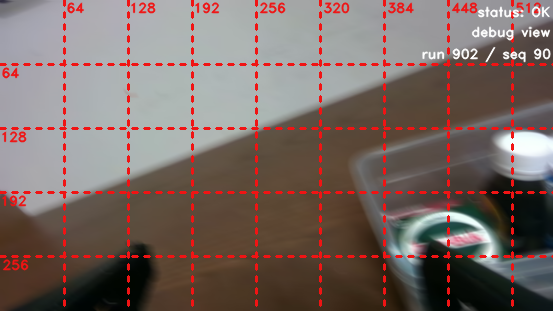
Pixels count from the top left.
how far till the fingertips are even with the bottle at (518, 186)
about 85 mm
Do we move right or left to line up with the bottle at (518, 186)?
right
